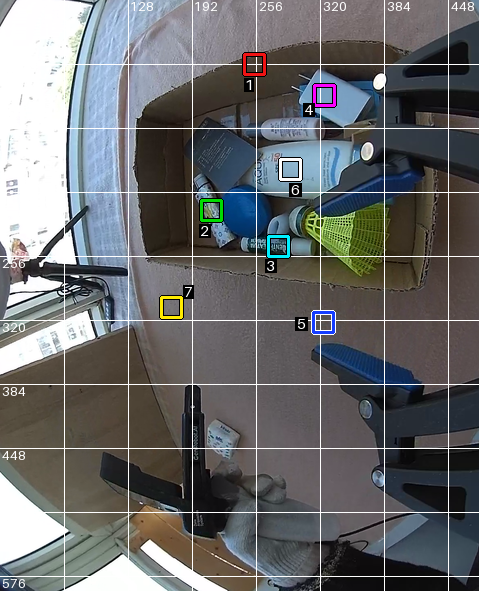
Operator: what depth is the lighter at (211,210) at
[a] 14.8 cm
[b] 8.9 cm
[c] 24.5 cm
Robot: c
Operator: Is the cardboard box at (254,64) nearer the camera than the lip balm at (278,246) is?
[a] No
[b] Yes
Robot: b
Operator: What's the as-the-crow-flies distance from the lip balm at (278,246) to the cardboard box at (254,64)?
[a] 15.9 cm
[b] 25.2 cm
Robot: a
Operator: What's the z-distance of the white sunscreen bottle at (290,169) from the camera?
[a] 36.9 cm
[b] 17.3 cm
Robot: b
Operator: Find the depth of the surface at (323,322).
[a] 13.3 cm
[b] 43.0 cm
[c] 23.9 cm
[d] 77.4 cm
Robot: c
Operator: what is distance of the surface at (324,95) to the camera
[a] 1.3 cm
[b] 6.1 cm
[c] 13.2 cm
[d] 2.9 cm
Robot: c
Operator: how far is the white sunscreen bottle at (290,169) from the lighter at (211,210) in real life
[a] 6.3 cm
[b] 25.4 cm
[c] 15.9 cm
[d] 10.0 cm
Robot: d
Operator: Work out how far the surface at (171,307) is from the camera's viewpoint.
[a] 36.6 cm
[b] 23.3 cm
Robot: a
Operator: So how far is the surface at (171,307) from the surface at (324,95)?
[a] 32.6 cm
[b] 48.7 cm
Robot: a
